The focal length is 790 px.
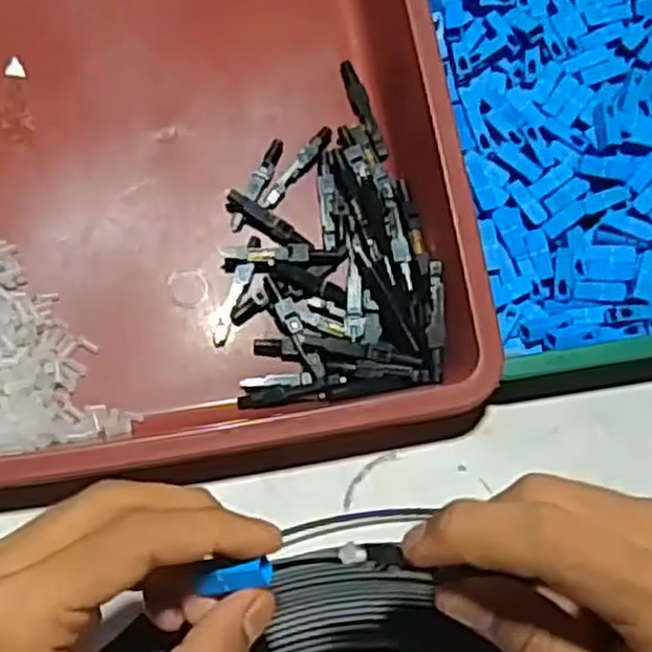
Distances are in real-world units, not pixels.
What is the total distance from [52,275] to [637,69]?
32.0cm

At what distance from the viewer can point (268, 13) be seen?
0.442 m

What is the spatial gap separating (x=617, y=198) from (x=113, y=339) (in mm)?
262

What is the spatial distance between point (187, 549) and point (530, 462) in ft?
0.681

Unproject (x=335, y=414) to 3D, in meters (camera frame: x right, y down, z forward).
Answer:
(0.003, 0.040, 0.352)

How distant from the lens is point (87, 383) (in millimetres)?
382

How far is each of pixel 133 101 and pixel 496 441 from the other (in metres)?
0.257

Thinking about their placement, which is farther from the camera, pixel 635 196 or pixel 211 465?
pixel 635 196

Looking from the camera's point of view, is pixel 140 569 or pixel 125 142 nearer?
pixel 140 569

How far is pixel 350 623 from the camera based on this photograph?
287 mm

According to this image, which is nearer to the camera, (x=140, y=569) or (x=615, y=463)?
(x=140, y=569)

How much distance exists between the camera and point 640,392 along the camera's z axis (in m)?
0.401

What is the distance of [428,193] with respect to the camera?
1.287ft

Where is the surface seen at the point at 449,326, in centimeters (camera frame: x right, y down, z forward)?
(5.5, 0.1, 37.7)

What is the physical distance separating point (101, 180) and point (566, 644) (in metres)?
0.309

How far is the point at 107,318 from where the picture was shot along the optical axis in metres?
0.393

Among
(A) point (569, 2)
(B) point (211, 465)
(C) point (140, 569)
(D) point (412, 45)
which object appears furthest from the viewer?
(A) point (569, 2)

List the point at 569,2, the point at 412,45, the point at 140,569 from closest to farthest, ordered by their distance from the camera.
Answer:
the point at 140,569
the point at 412,45
the point at 569,2

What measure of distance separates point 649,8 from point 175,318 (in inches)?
11.70

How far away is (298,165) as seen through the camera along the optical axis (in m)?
0.416

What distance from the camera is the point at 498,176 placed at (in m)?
0.417

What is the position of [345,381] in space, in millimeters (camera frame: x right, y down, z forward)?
(7, 27, 381)

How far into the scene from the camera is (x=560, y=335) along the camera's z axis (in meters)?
0.395
